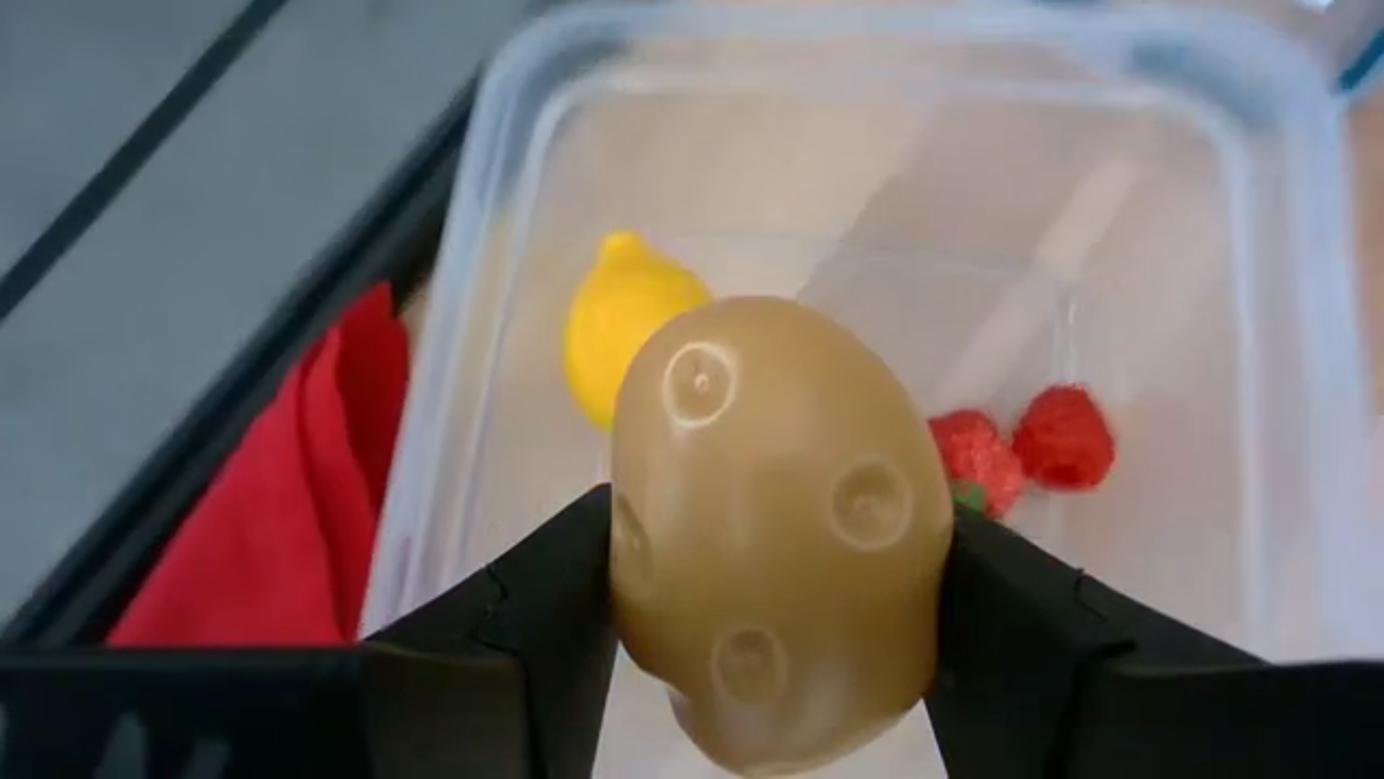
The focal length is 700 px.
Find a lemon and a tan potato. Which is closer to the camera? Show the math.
Lemon: at (628, 325), depth ≈ 16.1 cm
Tan potato: at (781, 531), depth ≈ 7.4 cm
Compare the depths: 7.4 < 16.1
Closer: tan potato
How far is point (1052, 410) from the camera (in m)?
0.169
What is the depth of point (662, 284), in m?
0.167
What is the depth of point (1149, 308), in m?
0.190
